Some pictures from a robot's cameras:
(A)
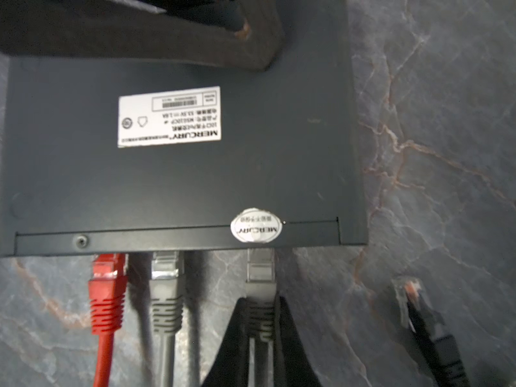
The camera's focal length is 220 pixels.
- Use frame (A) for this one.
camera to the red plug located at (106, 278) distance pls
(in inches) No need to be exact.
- 4 inches.
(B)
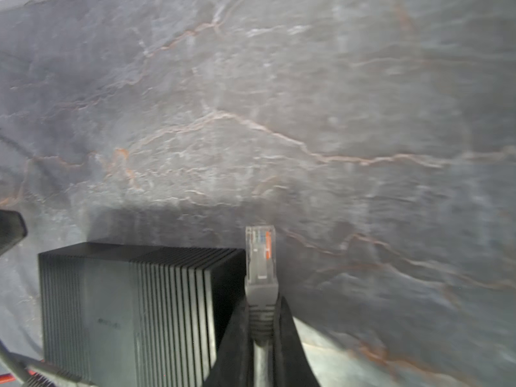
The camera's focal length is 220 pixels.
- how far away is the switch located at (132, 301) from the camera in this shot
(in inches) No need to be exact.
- 4 inches.
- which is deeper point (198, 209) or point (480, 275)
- Point (198, 209).
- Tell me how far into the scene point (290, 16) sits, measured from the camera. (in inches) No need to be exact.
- 4 inches.
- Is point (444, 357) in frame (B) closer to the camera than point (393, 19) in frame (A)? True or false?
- True.
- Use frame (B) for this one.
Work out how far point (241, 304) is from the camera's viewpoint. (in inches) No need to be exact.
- 3 inches.
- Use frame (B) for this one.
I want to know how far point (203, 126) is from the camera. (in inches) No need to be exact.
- 5 inches.
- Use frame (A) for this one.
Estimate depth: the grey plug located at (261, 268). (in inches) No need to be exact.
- 4 inches.
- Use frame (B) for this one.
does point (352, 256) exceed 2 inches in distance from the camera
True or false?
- True.
